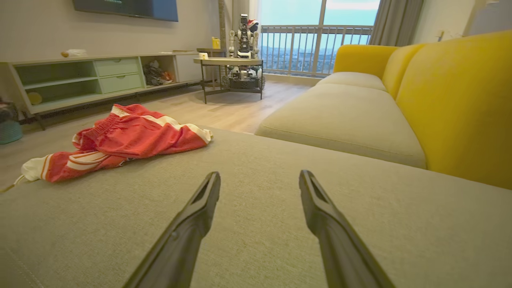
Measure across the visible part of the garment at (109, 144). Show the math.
Real size ~ 10.1 cm
Edge pixels: (103, 118), (115, 167)
Size in the image = sqrt((115 - 103)**2 + (167 - 118)**2) = 50 px
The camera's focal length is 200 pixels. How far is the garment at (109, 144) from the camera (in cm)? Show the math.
Depth = focal length * real size / size in the image = 200 * 10.1 / 50 = 40.4 cm
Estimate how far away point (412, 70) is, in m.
1.108
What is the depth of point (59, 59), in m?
1.502
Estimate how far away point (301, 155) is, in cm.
42.6
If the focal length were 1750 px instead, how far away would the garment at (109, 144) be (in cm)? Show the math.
Depth = focal length * real size / size in the image = 1750 * 10.1 / 50 = 353.5 cm
